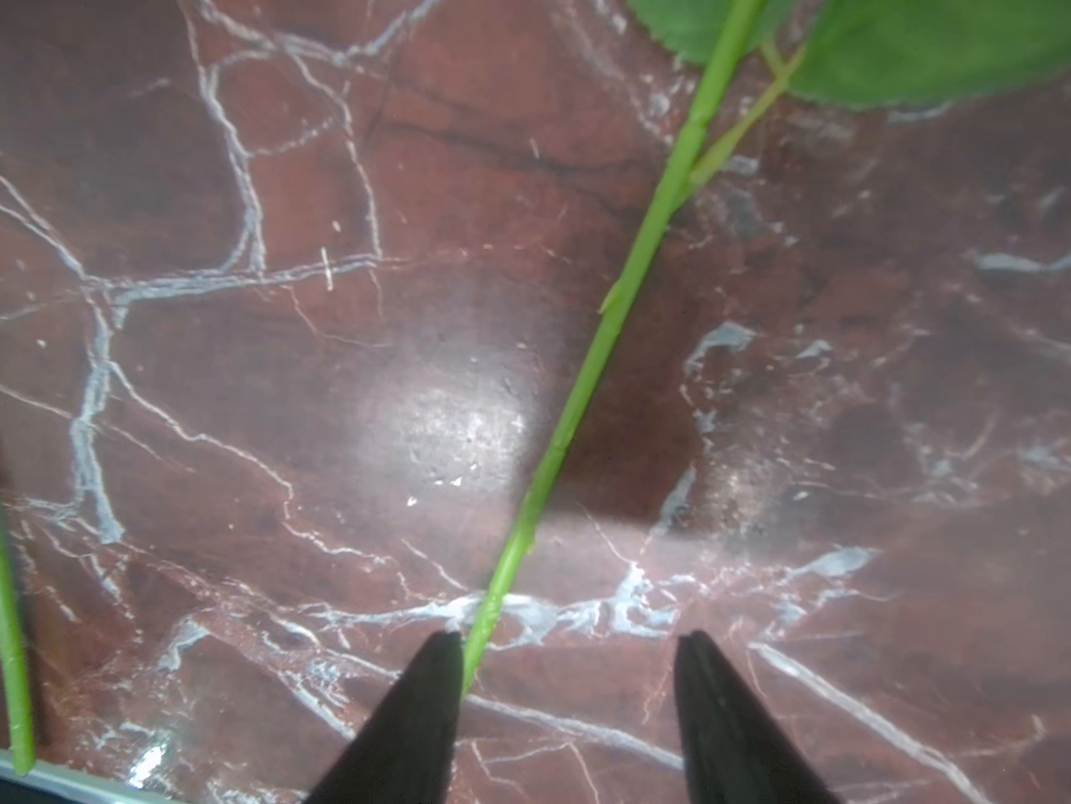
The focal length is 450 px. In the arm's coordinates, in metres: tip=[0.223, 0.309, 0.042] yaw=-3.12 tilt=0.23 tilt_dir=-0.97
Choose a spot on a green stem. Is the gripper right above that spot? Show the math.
Green stem: pixel (480, 634)
Going straight down, the gripper lands at: (582, 556)
Gap right in the image ≈ -0.030 m
Gap up in the image ≈ -0.025 m
Image right, in the arm's axes = (cos(yaw), sin(yaw)) = (cos(-3.12), sin(-3.12)) = (-1.000, -0.022)
Image up, in the arm's axes = (-sin(yaw), cos(yaw)) = (0.022, -1.000)
Move = gap right · image right + gap up · image up = -0.030 · (-1.000, -0.022) + (-0.025) · (0.022, -1.000) = (0.029, 0.026) m
Target = tip + move = (0.223, 0.309) + (0.029, 0.026) = (0.252, 0.335) m
Length of the move = √(0.029² + 0.026²) = 0.039 m
Lined up (within 0.02 m)? 0.039 ≥ 0.02, so no
